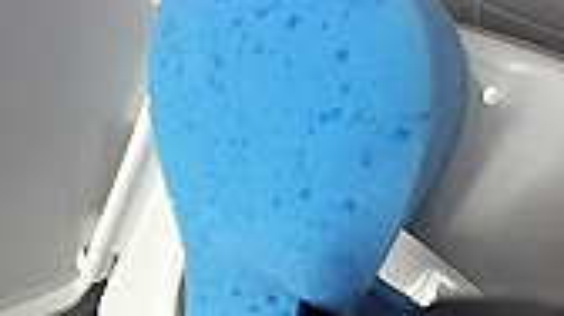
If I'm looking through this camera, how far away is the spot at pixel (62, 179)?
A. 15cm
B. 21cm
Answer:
B. 21cm
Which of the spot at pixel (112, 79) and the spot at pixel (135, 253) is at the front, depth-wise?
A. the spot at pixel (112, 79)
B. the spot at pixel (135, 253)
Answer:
A. the spot at pixel (112, 79)
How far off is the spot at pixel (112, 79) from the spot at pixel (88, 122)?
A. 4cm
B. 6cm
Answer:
A. 4cm
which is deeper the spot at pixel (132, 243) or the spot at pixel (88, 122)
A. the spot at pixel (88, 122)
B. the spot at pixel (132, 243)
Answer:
B. the spot at pixel (132, 243)
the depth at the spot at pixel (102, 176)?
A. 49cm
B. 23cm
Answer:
B. 23cm
